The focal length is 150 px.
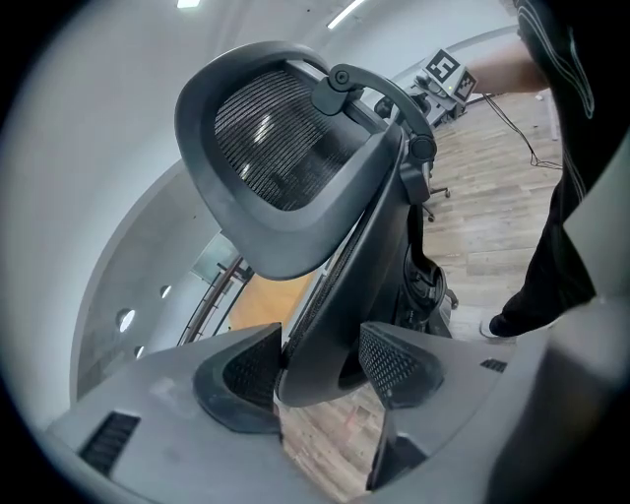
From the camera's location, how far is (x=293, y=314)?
665 mm

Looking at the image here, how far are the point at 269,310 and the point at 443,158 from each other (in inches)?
111.25

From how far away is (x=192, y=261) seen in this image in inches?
217.53

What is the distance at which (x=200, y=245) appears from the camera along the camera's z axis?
5.563 m

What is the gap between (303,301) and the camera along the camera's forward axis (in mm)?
703

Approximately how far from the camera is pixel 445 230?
3.511 feet

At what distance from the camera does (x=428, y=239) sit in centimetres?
115.7

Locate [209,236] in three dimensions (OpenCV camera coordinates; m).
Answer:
(-4.927, -0.695, 5.884)

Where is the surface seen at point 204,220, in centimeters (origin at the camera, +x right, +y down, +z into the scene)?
(-449.0, -127.1, 500.5)

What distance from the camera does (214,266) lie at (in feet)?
21.221

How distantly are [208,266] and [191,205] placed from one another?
3.470 meters

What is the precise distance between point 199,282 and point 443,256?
835.4 cm

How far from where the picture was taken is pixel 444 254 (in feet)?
3.185

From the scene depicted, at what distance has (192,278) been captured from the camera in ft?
18.779

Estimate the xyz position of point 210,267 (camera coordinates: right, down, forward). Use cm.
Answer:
(-527.4, 75.3, 637.3)
